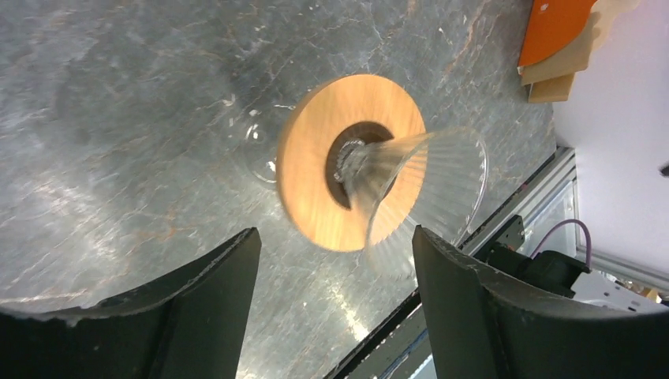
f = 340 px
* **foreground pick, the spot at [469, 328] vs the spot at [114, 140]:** the spot at [469, 328]
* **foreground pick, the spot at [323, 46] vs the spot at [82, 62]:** the spot at [82, 62]
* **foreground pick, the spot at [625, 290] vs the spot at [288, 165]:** the spot at [288, 165]
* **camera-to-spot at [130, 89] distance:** 26.9 cm
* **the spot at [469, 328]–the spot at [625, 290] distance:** 50.4 cm
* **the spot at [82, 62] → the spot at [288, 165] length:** 18.5 cm
